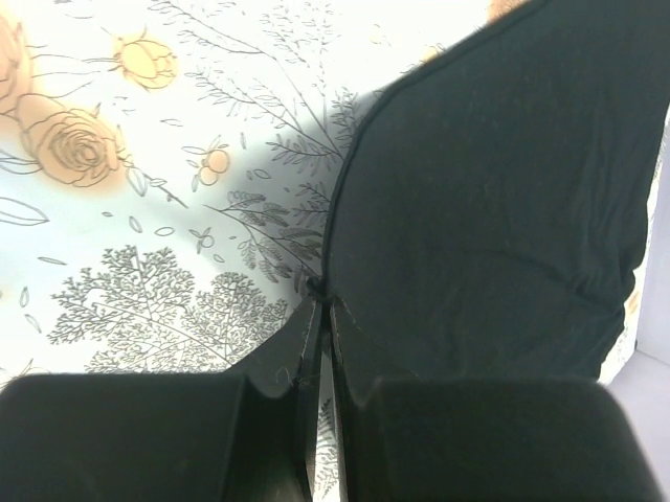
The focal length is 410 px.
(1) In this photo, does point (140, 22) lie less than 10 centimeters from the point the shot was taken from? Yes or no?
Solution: No.
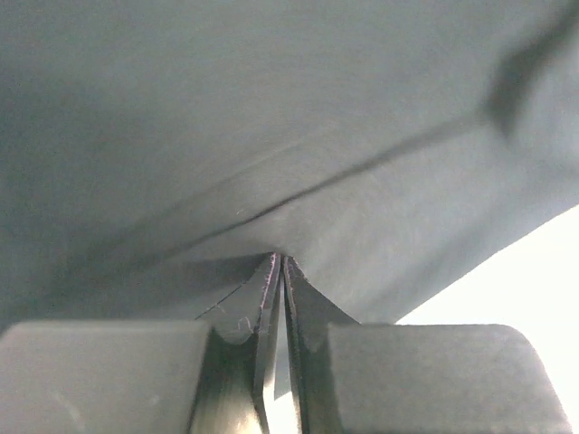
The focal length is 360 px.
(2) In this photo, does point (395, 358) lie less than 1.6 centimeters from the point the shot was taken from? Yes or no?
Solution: No.
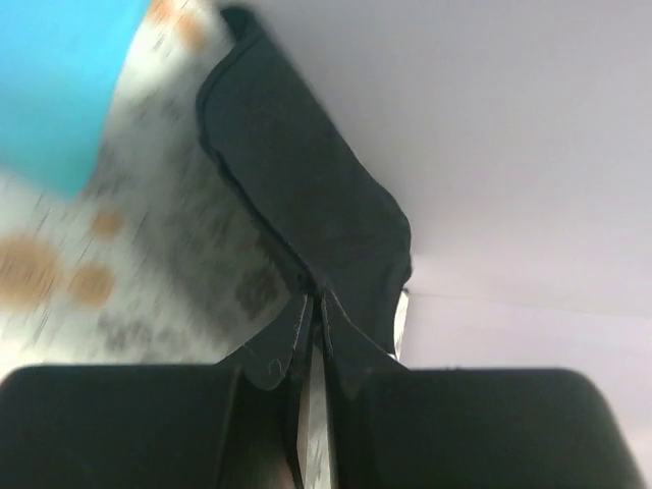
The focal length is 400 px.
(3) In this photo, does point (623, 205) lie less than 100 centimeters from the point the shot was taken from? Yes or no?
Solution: Yes.
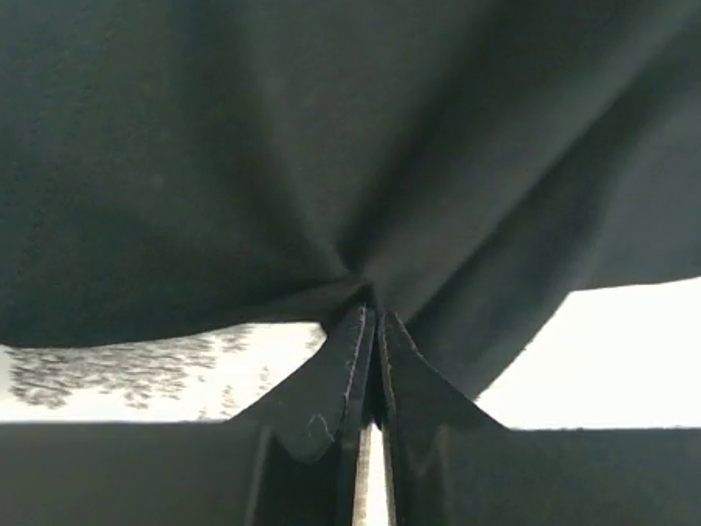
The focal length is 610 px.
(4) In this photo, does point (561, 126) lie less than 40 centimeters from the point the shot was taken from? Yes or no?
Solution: Yes.
